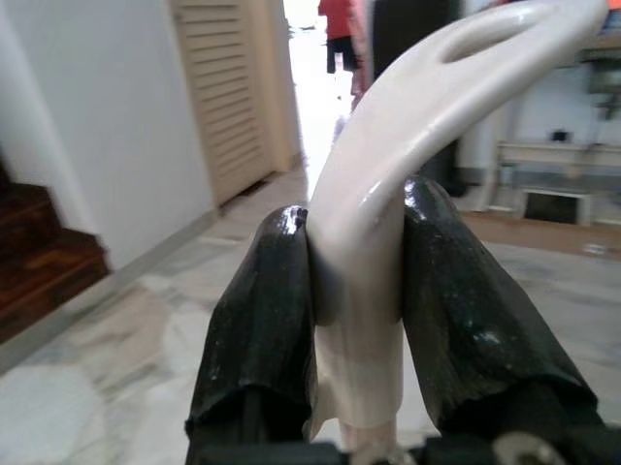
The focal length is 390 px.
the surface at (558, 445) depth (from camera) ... 6 cm
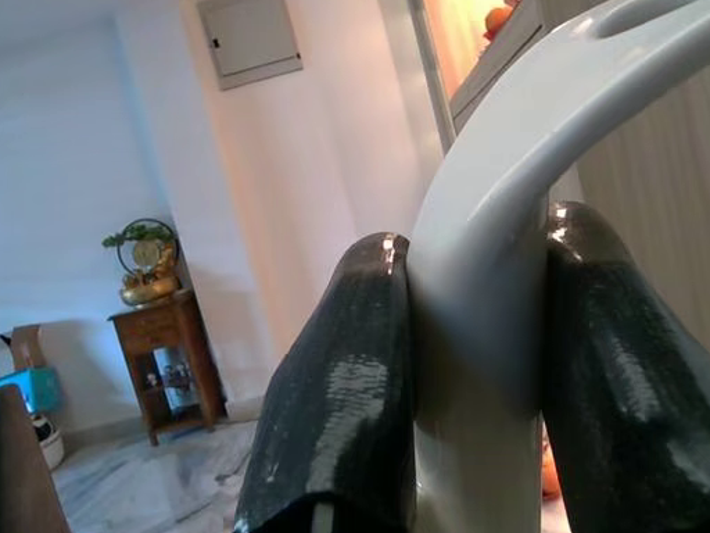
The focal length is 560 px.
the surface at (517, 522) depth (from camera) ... 9 cm
